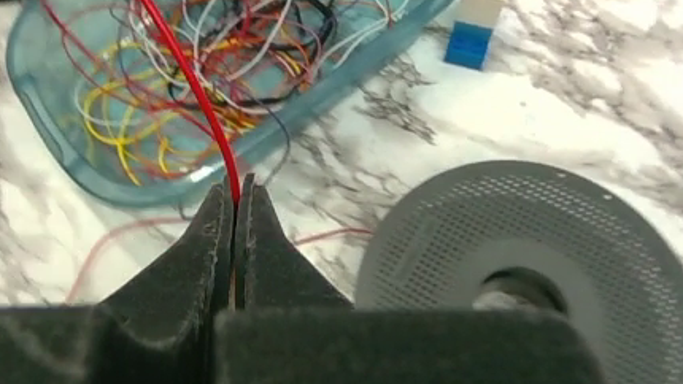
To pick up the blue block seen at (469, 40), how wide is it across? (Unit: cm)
Maybe 3.1 cm.
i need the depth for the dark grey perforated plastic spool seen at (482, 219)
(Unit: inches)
15.8 in, roughly.
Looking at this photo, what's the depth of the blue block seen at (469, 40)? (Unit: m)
Somewhere near 0.521 m.
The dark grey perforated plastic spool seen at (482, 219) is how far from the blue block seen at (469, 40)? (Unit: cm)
Somewhere around 17.9 cm.
